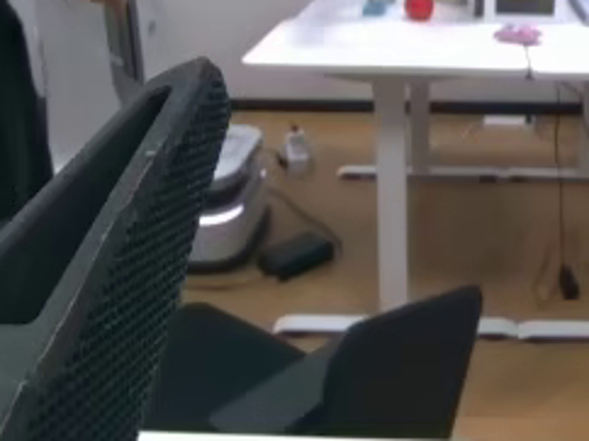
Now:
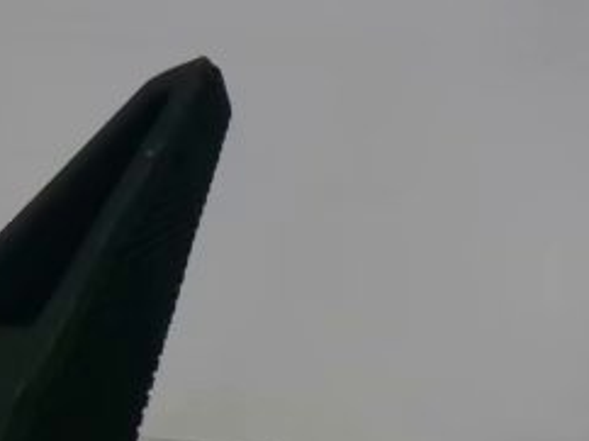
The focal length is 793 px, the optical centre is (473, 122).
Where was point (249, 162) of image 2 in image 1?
out of view
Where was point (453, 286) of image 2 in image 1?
out of view
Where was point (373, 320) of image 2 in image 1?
out of view
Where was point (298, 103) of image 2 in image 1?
out of view
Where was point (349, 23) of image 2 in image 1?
out of view
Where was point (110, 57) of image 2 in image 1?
out of view
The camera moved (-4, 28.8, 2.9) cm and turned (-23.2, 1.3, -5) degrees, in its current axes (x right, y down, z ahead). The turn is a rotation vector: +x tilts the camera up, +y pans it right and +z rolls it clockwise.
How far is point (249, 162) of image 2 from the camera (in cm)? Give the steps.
Match in image 1: out of view, so can't triangulate
Depth ≈ 29.3 cm
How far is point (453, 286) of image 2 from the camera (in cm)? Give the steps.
Match in image 1: out of view, so can't triangulate
Depth ≈ 26.2 cm
